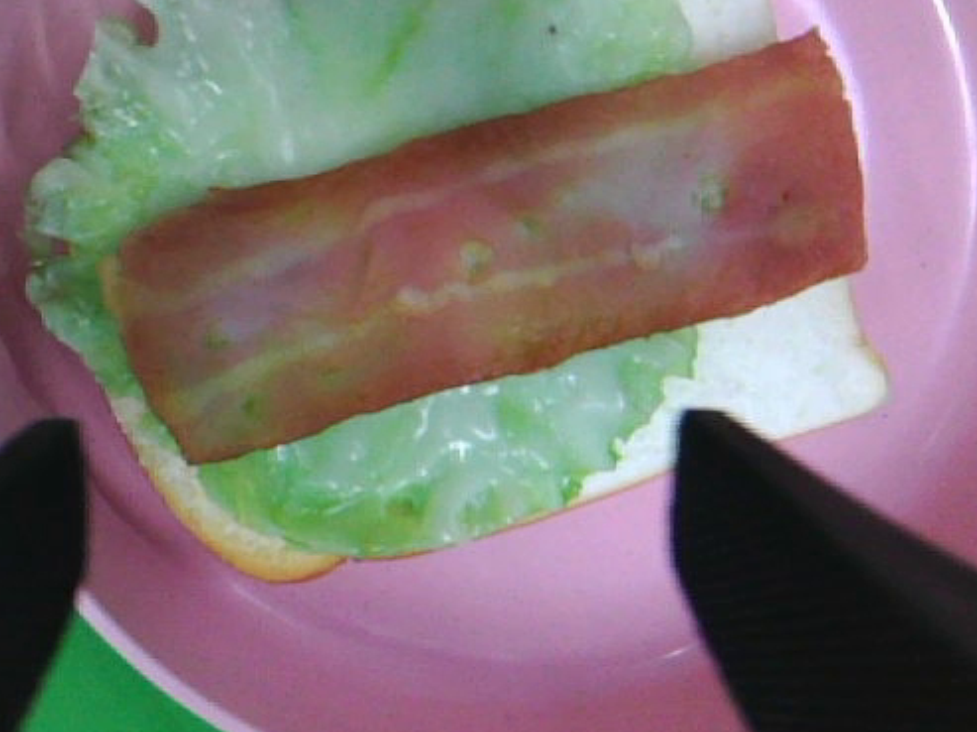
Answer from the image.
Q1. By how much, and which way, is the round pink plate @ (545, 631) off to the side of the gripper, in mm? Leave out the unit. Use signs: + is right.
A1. 35

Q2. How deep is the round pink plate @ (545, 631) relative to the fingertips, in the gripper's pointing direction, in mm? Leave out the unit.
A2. 53

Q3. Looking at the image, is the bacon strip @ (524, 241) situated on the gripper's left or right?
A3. right

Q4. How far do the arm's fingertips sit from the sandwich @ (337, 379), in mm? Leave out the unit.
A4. 41

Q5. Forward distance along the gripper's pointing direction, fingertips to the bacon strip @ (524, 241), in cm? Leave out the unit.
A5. 4.9

